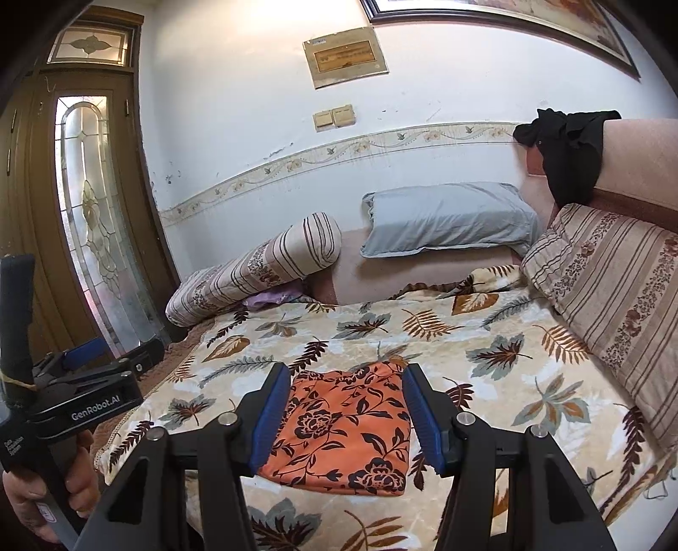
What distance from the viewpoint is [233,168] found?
105.6 centimetres

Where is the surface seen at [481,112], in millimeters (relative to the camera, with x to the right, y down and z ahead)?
(582, -784, 783)

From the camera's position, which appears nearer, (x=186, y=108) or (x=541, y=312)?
(x=541, y=312)

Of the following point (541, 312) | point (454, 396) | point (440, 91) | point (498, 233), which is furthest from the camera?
point (440, 91)

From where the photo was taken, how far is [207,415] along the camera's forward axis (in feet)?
1.596

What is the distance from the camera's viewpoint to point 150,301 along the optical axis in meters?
1.060

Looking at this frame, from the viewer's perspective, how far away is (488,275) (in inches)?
28.22

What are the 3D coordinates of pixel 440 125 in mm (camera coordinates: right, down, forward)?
(397, -706, 849)

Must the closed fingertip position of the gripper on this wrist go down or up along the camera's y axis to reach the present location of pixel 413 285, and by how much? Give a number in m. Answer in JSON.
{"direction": "up", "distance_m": 0.073}

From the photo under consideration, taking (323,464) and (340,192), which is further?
(340,192)

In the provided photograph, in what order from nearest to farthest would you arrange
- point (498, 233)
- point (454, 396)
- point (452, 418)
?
point (452, 418) < point (454, 396) < point (498, 233)

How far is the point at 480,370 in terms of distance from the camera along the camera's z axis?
46.6 cm

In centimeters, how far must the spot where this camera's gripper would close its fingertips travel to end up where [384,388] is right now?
31.6

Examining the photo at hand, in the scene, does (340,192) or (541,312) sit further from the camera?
(340,192)

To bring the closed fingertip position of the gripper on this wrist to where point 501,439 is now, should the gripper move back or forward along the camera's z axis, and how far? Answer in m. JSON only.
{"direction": "back", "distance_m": 0.064}

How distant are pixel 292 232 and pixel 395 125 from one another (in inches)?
25.07

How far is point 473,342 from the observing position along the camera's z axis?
545 mm

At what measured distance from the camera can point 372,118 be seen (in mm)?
886

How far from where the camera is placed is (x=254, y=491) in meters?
0.311

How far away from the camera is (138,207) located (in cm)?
98.4

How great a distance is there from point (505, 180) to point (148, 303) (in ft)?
5.807

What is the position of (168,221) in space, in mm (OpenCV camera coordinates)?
(-978, -424, 1171)

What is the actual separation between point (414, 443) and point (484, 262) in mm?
620

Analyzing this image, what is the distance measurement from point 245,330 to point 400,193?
741 millimetres

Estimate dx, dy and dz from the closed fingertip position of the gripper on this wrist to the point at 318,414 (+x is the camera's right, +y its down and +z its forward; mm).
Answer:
(-43, 158, 274)

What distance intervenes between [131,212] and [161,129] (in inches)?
21.30

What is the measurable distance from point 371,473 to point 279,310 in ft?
2.244
